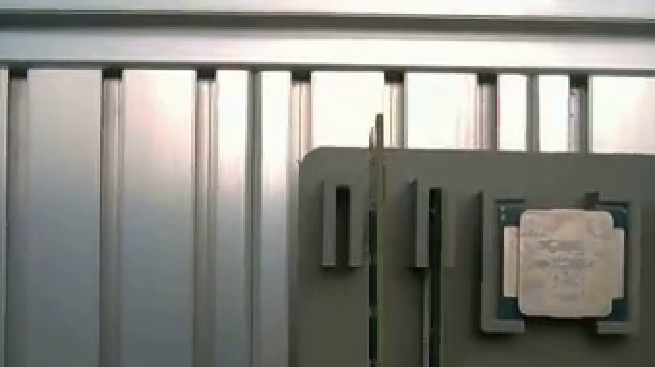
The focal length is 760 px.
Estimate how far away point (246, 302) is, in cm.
32.1
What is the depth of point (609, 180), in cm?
31.9
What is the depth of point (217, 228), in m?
0.32
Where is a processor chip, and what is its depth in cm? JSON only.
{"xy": [570, 250], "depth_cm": 30.4}
